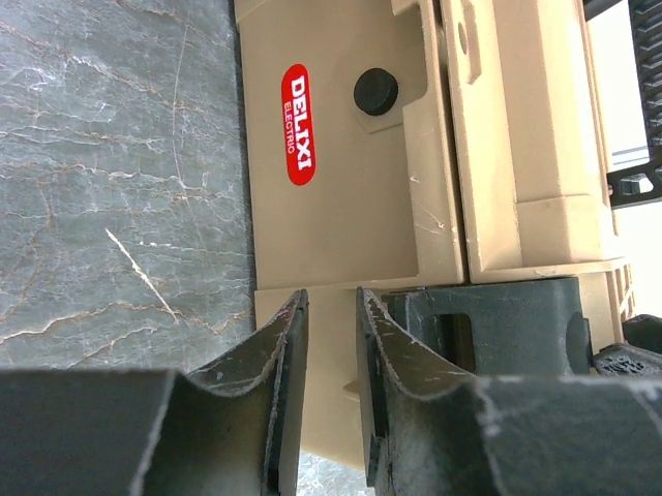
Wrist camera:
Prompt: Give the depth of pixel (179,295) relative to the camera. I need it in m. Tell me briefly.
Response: 0.252 metres, roughly.

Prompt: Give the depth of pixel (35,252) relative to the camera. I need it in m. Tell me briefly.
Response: 0.196 metres, roughly.

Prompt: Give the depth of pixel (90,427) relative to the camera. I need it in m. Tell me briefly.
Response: 0.031 metres, roughly.

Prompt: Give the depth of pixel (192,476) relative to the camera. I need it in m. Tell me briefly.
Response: 0.038 metres, roughly.

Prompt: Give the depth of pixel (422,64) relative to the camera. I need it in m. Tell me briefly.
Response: 0.197 metres, roughly.

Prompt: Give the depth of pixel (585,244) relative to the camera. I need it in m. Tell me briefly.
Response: 0.162 metres, roughly.

